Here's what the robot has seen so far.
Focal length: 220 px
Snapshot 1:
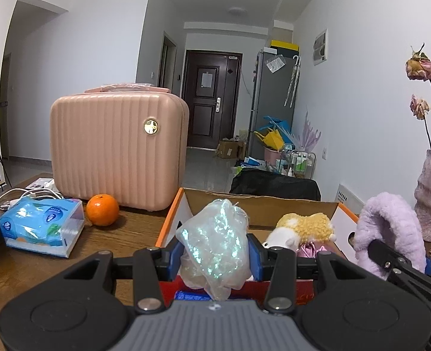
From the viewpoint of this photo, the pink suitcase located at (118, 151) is 16 inches away.
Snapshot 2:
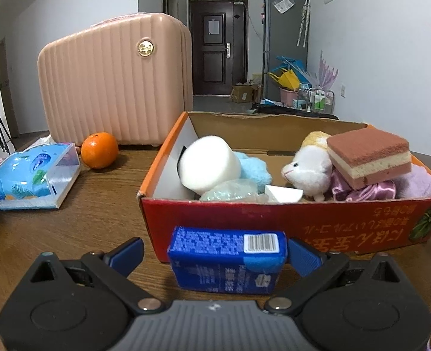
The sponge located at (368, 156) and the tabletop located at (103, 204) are 12 inches apart.
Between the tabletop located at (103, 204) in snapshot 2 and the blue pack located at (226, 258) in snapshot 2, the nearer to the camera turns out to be the blue pack.
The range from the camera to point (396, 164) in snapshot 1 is 32 inches.
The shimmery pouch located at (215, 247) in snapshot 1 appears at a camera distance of 5 inches.
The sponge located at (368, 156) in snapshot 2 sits 6 inches from the camera.
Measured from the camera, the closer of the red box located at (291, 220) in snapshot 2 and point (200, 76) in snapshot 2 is the red box located at (291, 220) in snapshot 2.
